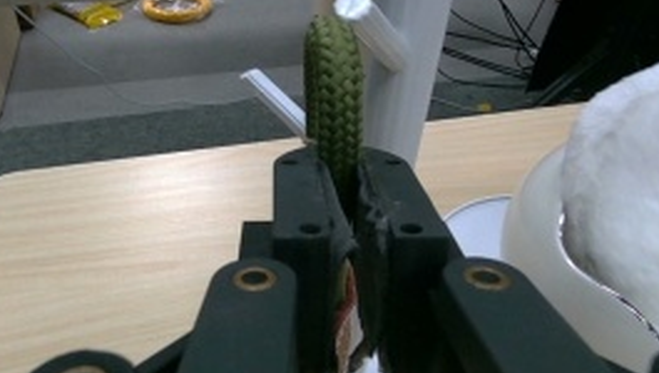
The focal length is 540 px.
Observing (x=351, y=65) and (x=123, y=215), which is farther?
(x=123, y=215)

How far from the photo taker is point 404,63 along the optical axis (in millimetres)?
141

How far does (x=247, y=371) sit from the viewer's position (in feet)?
0.18

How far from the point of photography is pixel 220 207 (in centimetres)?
36.3

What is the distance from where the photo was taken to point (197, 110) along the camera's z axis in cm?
156.1

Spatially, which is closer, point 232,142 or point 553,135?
point 553,135

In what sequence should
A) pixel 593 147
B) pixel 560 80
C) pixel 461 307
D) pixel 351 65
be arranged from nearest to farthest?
pixel 461 307 < pixel 351 65 < pixel 593 147 < pixel 560 80

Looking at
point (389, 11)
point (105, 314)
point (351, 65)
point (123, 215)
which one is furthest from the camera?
point (123, 215)

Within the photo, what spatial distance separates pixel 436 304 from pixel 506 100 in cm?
180.8

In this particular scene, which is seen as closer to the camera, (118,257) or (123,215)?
(118,257)

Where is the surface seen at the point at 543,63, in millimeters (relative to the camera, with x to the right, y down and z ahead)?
(607, -353, 1559)

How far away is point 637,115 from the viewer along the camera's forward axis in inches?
8.73

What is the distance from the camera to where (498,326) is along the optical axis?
64mm

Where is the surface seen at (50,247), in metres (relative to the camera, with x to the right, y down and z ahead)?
(-0.170, 0.037, 0.320)

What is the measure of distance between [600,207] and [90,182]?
312 mm

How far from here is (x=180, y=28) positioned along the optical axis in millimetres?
1956

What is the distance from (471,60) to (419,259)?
199.5 centimetres

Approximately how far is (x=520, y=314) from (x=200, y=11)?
2117mm

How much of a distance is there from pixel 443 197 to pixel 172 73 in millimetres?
1479

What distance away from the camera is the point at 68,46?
1772 mm

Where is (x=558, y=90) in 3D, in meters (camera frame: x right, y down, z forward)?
(0.660, -0.279, 1.593)

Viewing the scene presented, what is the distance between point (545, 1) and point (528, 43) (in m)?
0.30

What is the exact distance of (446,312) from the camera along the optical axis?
7.3cm
